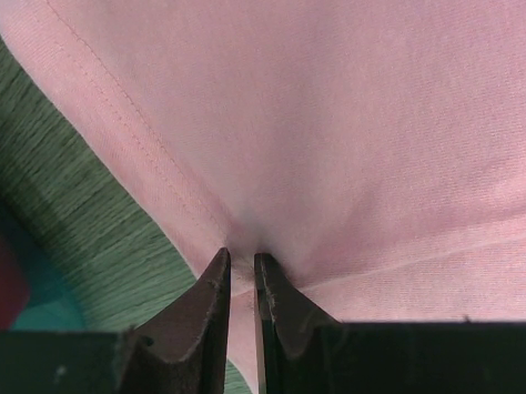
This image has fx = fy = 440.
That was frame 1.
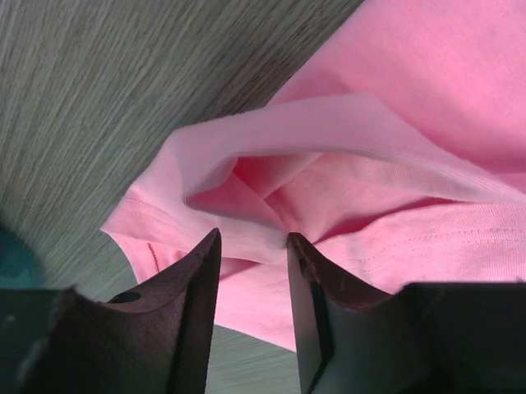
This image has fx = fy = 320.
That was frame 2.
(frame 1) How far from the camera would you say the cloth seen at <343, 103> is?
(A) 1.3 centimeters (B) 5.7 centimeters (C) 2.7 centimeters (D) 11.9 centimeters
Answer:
D
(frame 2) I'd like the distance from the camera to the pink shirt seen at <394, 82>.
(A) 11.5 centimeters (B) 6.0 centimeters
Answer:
A
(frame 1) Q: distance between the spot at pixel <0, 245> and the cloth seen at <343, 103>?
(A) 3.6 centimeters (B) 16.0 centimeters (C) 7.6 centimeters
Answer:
B
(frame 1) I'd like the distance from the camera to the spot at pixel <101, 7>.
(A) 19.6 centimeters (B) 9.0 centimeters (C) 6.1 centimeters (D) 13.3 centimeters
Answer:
D
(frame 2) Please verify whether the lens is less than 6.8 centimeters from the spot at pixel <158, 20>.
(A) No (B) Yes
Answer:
A
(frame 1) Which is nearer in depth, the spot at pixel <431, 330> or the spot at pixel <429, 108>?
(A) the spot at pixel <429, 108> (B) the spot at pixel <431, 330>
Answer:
B
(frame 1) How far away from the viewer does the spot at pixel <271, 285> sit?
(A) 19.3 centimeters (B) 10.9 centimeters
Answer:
B
